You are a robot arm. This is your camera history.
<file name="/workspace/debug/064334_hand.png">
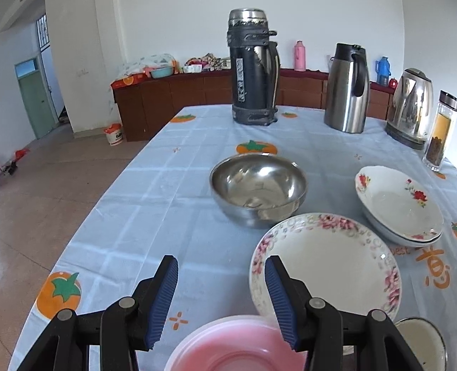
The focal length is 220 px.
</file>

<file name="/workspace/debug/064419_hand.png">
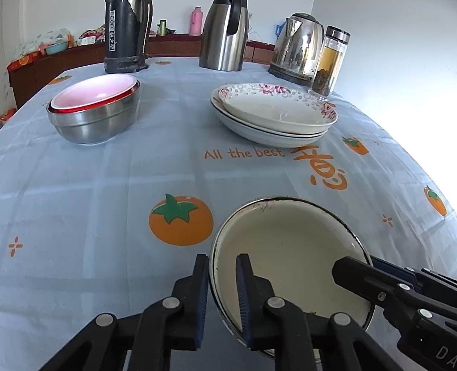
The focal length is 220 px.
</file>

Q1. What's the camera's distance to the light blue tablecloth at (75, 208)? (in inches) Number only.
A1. 6.4

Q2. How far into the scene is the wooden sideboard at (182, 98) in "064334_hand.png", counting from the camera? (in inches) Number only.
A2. 89.9

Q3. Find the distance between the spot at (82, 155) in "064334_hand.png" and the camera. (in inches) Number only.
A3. 101.7

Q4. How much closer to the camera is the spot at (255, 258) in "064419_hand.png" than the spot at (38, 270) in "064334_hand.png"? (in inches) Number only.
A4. 37.5

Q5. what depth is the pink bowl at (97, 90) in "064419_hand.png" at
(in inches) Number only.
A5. 9.9

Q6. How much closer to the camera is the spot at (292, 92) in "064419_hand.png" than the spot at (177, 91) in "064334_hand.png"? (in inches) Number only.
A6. 74.4

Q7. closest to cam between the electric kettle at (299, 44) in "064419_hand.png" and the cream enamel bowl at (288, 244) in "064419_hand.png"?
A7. cream enamel bowl

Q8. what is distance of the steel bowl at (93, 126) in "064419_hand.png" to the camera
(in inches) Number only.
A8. 7.9

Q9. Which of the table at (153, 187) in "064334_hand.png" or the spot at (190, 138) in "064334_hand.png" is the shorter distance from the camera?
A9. table at (153, 187) in "064334_hand.png"

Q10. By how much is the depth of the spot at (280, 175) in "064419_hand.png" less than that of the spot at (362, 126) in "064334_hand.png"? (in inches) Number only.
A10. 11.9

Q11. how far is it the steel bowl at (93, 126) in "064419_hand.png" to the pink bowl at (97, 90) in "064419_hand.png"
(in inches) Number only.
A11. 3.7

